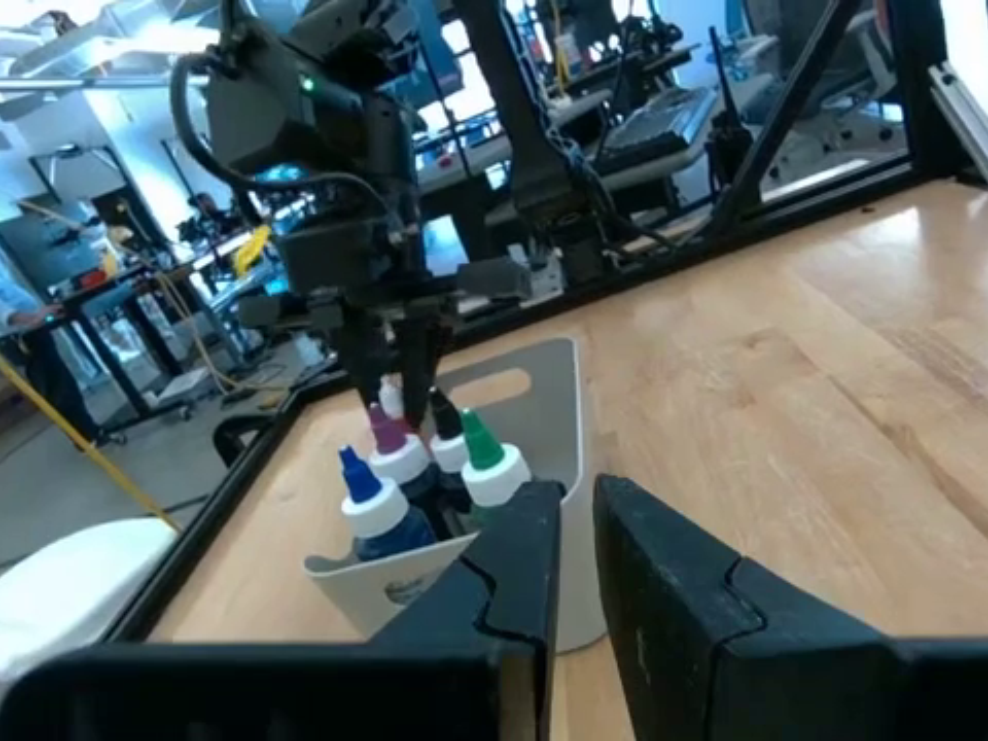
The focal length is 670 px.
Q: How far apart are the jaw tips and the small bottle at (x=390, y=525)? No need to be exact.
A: 8 inches
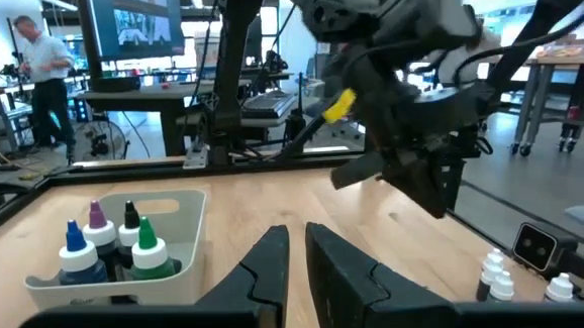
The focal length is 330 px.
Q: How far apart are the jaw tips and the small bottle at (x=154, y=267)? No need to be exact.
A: 8 inches
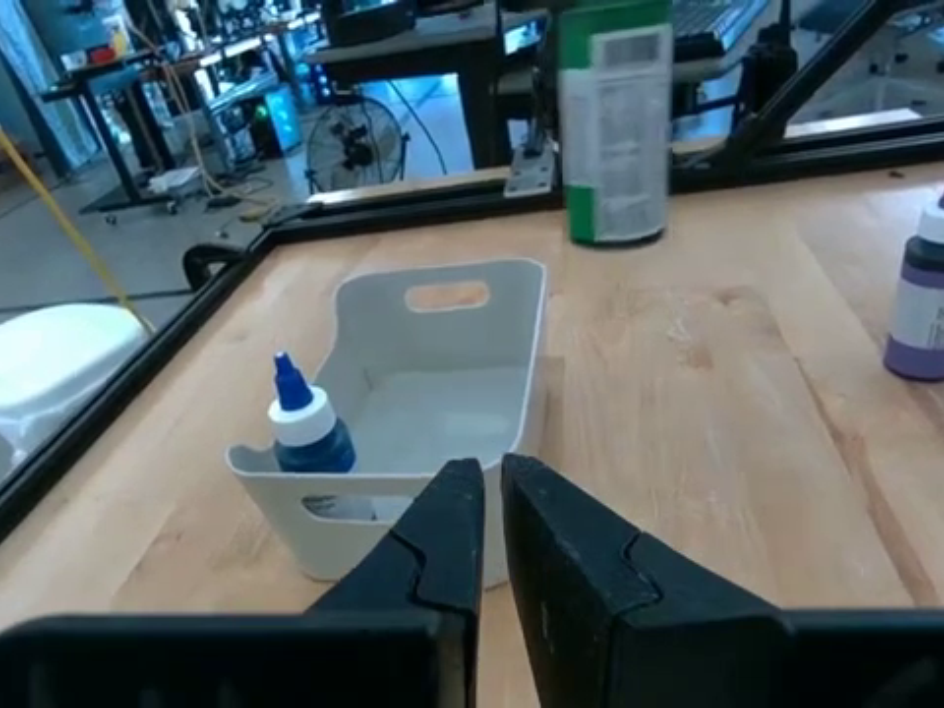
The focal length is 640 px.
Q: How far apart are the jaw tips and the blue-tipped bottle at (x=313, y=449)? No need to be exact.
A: 7 inches
